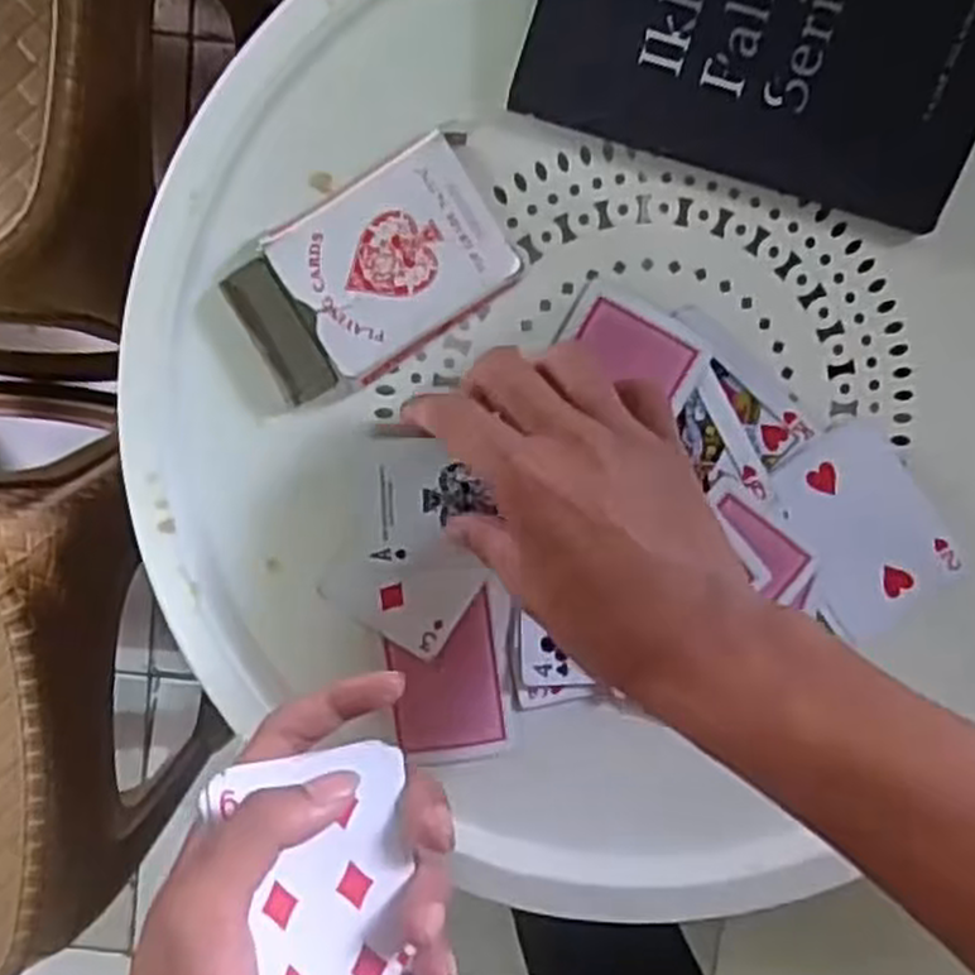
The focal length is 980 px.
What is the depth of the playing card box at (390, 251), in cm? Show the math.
Endpoints: (257, 349), (488, 204)
Real size ≈ 11.6 cm
Size in pixels = √((488 − 257)² + (349 − 204)²) = 273 px
Distance = focal length × real size ÷ size in pixels = 980 × 11.6 ÷ 273 = 41.6 cm
